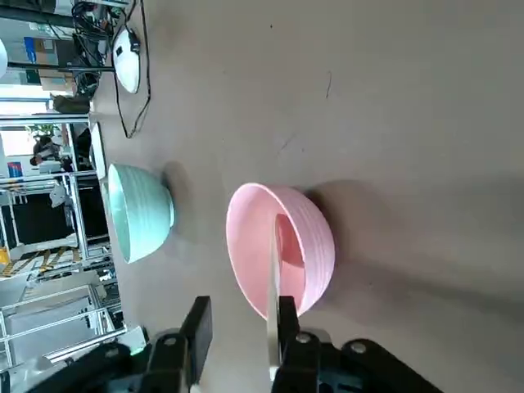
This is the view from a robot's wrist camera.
**Question:** I'd like to know the vertical offset, gripper frame, from my fingers' line to the pink bowl near (306, 237). Give it in m.
**Answer:** Up: 0.019 m

**Question:** I want to know how far the pink bowl near (306, 237) is from the camera. Give it in m.
**Answer:** 0.221 m

**Question:** is the pink bowl near (306, 237) more right than the gripper fingers
(yes/no)
**Answer:** Yes

